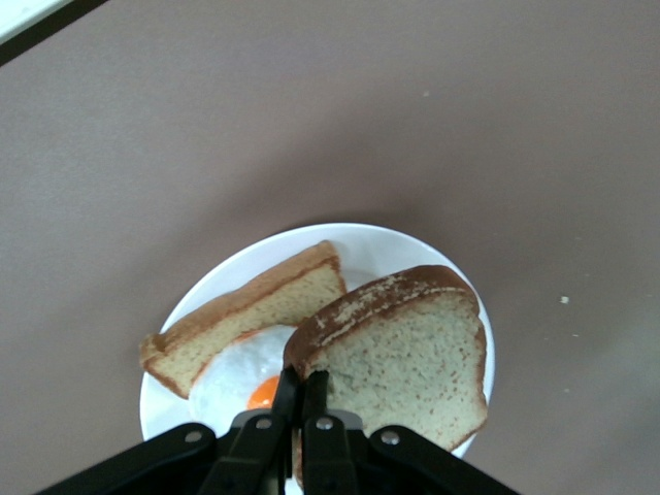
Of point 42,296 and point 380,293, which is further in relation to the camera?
point 42,296

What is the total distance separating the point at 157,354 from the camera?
0.655 feet

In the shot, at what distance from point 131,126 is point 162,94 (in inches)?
0.98

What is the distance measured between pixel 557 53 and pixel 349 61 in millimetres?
146

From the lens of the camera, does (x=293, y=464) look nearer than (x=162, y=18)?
Yes

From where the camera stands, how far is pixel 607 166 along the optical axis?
0.296 metres

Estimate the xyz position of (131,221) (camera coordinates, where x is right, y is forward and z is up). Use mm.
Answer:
(-117, 232, 16)

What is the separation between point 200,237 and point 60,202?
0.077 meters

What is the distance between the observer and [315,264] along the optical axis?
8.49 inches

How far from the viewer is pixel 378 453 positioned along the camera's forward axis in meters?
0.105

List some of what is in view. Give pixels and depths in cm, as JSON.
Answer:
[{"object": "speckled light brown bread slice", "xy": [407, 361], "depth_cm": 16.6}, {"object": "fried egg", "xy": [242, 371], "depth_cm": 19.6}, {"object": "round white plate", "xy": [413, 251], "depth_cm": 23.9}]

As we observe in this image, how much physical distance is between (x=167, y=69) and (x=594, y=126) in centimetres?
28.9

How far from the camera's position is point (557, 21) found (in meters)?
0.262

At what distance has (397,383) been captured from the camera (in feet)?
0.550

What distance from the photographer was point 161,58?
217mm

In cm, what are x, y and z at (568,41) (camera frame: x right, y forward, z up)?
(15.9, 26.7, 14.0)

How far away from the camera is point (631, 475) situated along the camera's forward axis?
15.03 inches
